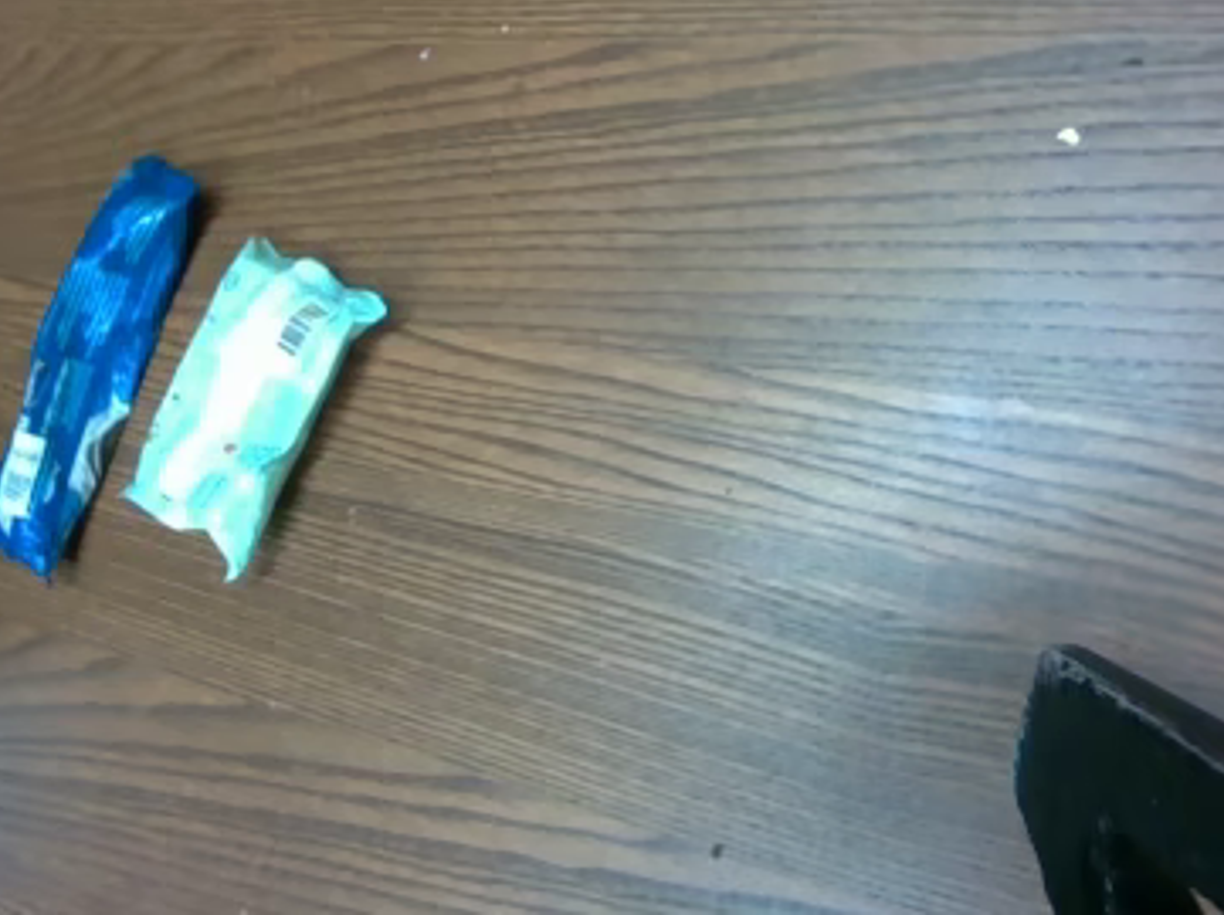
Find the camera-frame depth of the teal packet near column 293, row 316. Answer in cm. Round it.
44 cm.
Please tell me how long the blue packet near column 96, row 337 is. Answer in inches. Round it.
Around 7 in, longest side.
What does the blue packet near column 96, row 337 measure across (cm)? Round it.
It measures about 5 cm.
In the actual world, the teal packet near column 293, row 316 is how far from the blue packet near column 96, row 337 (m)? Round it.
That's roughly 0.11 m.
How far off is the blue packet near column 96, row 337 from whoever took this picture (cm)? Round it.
It's about 49 cm away.
